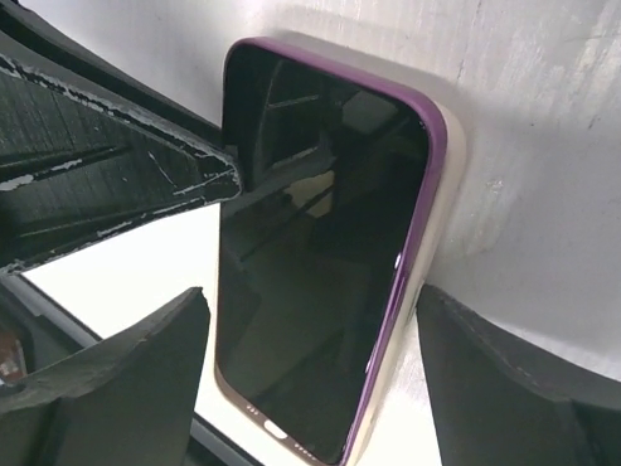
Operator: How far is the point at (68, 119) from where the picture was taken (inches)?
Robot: 5.1 inches
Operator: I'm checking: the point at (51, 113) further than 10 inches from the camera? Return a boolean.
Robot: false
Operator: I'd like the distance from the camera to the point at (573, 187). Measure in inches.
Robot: 4.6 inches
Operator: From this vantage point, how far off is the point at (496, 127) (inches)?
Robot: 4.8 inches
